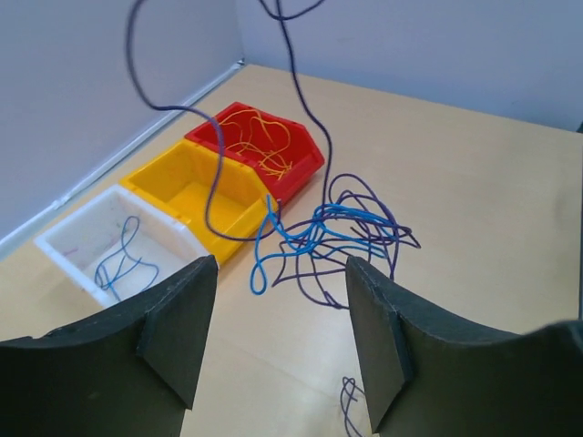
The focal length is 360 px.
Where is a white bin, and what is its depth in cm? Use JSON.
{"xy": [79, 241], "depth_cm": 45.4}
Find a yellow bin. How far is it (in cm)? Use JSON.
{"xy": [175, 181], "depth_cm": 54.5}
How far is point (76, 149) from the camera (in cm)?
58.1
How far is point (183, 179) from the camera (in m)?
0.558
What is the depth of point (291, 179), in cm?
52.1
